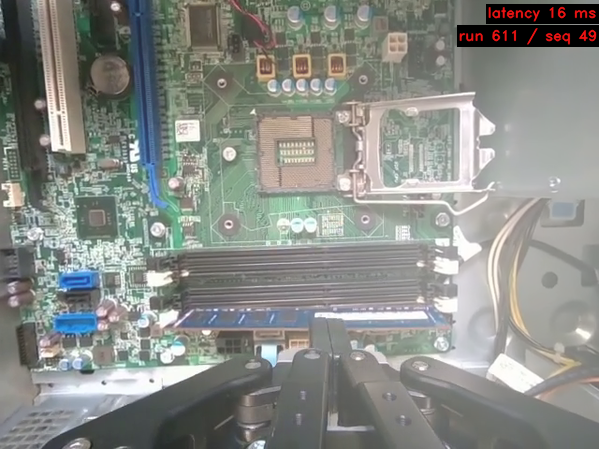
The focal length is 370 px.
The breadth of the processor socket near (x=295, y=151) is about 1.6 inches.
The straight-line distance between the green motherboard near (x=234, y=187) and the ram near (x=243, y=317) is 2.7 inches.
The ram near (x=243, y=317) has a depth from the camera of 7.5 inches.
